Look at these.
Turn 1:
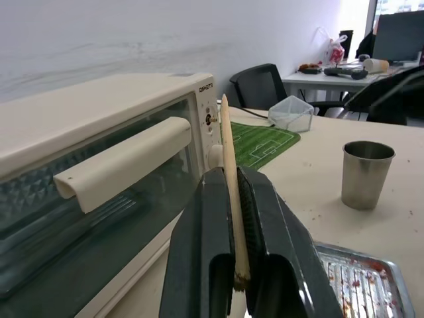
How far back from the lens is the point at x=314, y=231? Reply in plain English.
Somewhere near 13.1 in.

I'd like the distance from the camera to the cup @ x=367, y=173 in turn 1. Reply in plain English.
Maybe 13.1 in.

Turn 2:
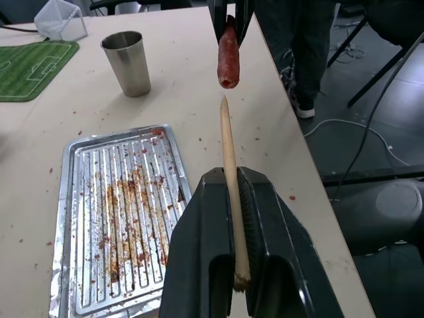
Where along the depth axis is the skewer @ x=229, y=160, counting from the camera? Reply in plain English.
The depth is 3.8 in.

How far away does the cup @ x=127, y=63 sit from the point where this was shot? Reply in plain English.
Somewhere near 14.9 in.

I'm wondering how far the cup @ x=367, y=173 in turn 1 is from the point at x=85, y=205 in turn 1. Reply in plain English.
Just about 13.0 in.

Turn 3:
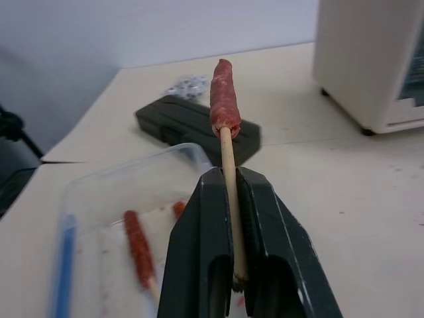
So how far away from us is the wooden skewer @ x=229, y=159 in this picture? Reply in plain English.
3.9 in.

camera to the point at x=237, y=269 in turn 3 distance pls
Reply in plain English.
Roughly 2.6 in.

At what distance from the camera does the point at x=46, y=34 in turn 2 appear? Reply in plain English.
I'd estimate 24.3 in.

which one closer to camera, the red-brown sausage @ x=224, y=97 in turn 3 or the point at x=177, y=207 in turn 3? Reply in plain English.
It looks like the red-brown sausage @ x=224, y=97 in turn 3 is nearer.

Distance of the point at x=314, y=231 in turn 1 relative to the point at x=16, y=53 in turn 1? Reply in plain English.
Roughly 24.6 in in a straight line.

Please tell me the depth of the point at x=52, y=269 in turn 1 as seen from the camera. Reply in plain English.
8.6 in.

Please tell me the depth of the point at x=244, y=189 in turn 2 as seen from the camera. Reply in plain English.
That's 3.2 in.

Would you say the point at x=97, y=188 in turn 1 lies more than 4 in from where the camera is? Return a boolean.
true

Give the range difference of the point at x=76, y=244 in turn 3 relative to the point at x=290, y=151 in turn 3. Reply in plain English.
Estimated -4.8 in.

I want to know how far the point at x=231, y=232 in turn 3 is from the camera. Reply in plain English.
Roughly 2.5 in.

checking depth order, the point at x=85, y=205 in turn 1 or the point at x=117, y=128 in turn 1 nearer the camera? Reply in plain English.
I'd say the point at x=85, y=205 in turn 1.

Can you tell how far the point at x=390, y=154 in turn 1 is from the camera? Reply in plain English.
The depth is 13.2 in.

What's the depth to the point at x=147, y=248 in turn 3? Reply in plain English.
10.0 in from the camera.

